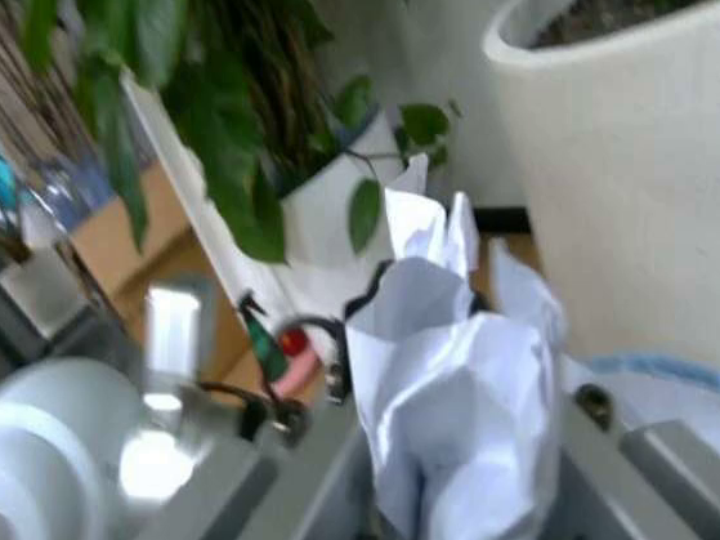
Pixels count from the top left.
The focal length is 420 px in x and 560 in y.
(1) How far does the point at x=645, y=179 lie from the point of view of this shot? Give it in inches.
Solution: Maybe 12.9 inches.
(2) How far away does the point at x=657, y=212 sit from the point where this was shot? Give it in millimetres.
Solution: Close to 331 millimetres.
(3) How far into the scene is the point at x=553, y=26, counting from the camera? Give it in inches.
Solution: That's 20.8 inches.
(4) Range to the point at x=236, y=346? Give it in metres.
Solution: Close to 1.495 metres.
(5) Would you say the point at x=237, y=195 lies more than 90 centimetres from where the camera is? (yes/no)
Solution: no
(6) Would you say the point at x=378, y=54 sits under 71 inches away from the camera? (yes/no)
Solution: yes
